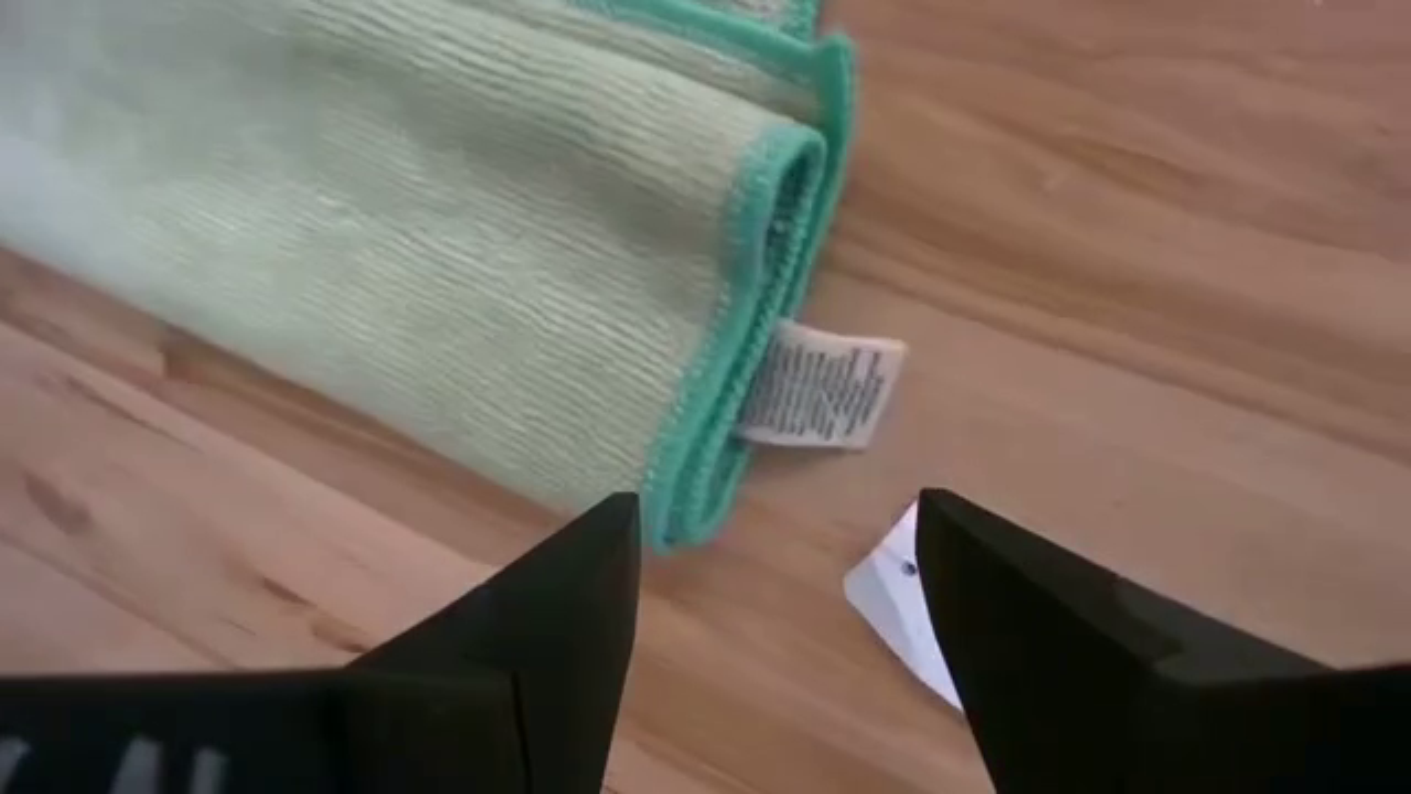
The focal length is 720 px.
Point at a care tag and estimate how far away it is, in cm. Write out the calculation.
Position in the image: (821, 387)
Edges: (812, 446), (832, 333)
Apparent size = √((832 - 812)² + (446 - 333)²) = 115 px
True size ≈ 2.3 cm
Depth = focal length · true size / apparent size = 720 · 2.3 / 115 = 14.4 cm
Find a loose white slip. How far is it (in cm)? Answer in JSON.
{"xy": [902, 596], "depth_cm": 14.5}
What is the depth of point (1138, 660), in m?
0.06
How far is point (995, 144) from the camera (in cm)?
11.5
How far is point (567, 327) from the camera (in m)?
0.13
